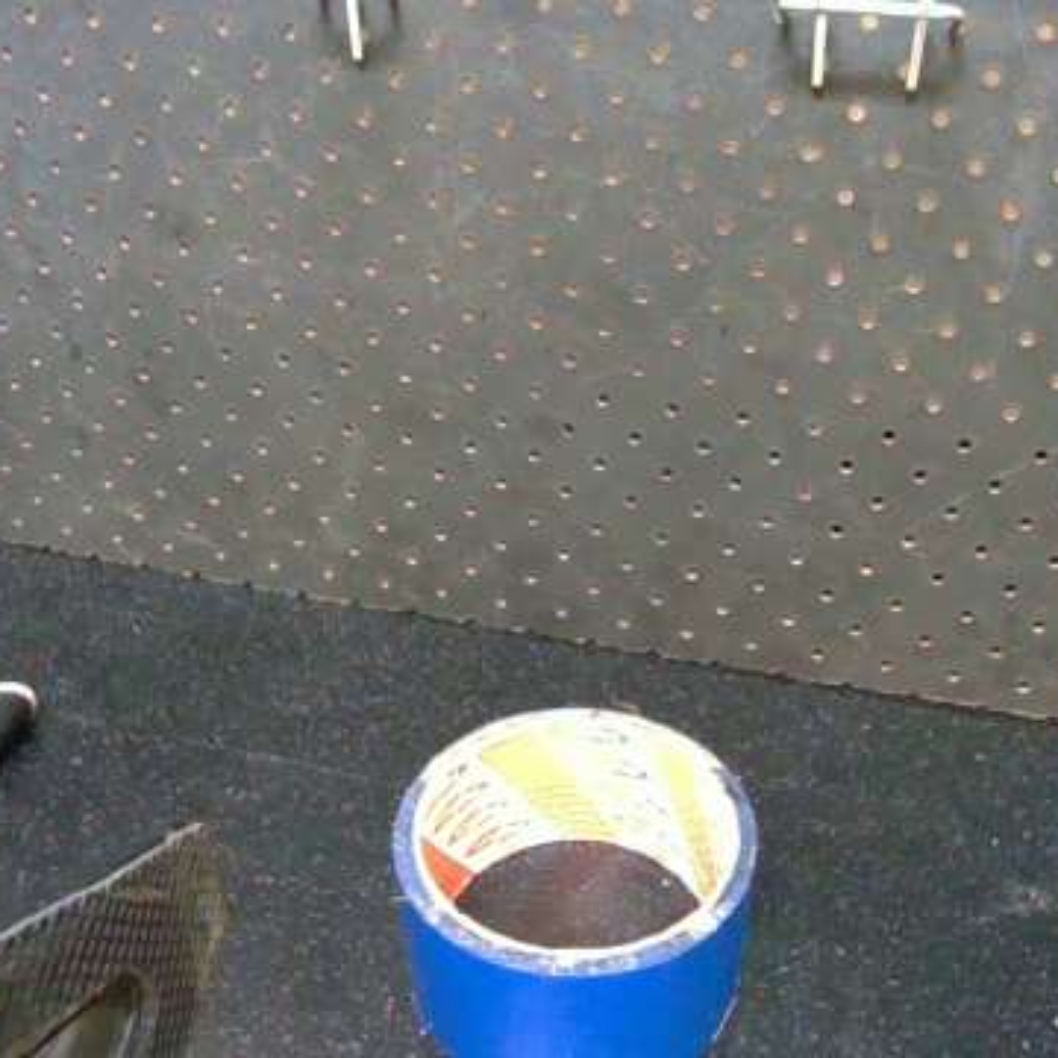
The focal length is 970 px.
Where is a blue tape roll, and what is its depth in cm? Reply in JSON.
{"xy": [633, 1000], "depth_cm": 21.7}
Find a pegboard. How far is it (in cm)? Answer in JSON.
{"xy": [1033, 392], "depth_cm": 31.7}
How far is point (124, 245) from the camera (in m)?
0.373
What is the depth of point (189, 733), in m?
0.340
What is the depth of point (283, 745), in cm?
33.7
